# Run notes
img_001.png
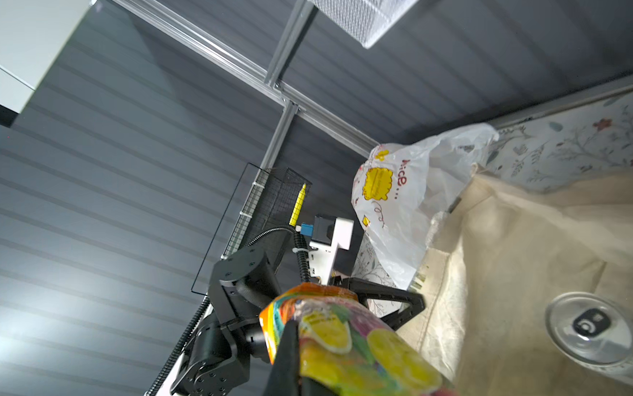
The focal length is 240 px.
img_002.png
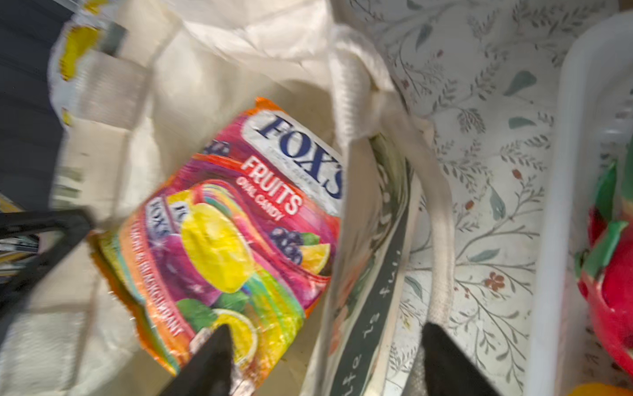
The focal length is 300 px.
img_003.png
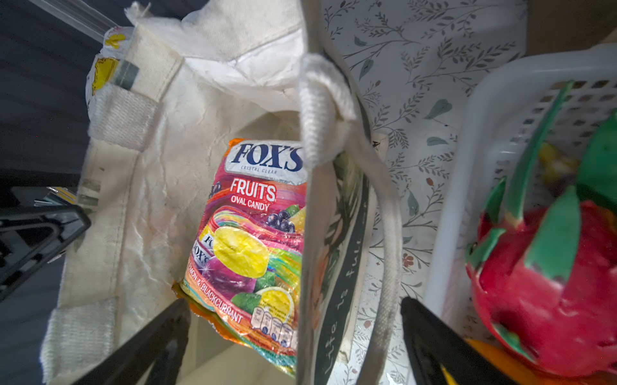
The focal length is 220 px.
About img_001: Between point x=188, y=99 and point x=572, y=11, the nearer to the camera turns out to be point x=572, y=11.
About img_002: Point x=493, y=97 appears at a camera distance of 0.292m.
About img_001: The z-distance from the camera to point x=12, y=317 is 0.499m.
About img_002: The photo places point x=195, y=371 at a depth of 0.073m.
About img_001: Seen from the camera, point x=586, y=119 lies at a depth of 0.407m.
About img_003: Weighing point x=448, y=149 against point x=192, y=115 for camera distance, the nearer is point x=192, y=115.
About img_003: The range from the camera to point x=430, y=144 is 0.274m.
